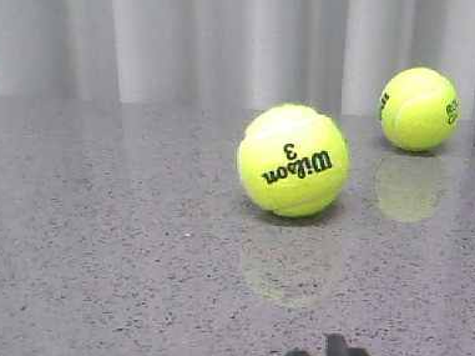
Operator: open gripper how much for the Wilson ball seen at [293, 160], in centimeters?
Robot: 6.8 cm
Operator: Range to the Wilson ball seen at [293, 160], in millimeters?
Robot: 365 mm
